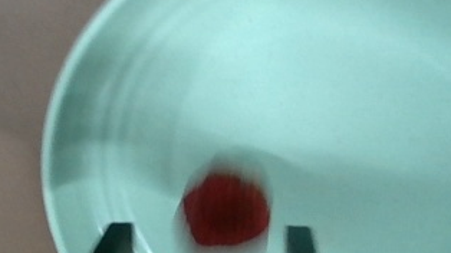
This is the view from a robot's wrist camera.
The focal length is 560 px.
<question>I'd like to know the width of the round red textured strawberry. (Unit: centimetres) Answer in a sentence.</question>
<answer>The round red textured strawberry is roughly 3.0 centimetres across.</answer>
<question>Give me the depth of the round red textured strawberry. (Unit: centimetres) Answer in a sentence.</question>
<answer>The distance from the camera to the round red textured strawberry is 20.6 centimetres.</answer>
